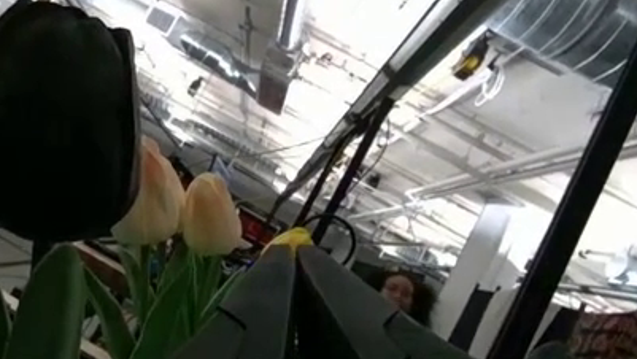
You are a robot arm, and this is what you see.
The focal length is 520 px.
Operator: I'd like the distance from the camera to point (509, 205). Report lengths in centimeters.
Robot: approximately 564.3 cm
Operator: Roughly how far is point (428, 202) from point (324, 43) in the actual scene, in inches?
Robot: approximately 88.1 in
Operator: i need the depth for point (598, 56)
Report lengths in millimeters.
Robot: approximately 2681 mm
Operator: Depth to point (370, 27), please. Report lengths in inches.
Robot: approximately 163.6 in
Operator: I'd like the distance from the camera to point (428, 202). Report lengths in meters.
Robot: approximately 5.963 m
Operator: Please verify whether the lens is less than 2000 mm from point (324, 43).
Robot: no
